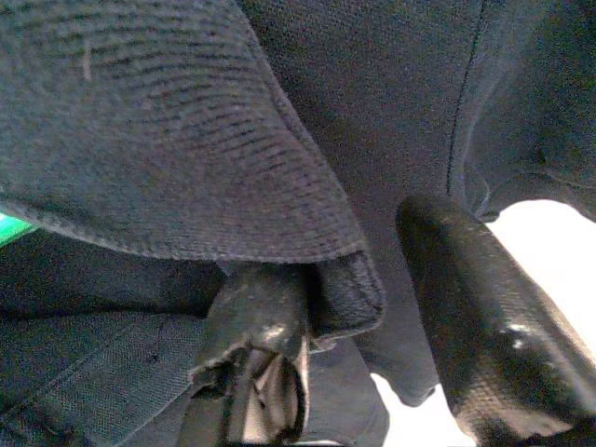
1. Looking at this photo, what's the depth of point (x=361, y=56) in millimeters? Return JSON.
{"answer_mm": 97}
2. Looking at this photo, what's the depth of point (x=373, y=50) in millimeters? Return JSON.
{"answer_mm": 97}
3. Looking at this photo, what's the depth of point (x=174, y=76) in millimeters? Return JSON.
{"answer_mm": 55}
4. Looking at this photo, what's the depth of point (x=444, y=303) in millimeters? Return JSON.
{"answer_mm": 68}
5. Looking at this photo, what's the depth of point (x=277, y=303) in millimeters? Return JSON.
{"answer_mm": 61}
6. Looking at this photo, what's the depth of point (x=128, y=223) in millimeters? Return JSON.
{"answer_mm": 63}
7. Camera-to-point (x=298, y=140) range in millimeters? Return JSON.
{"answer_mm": 62}
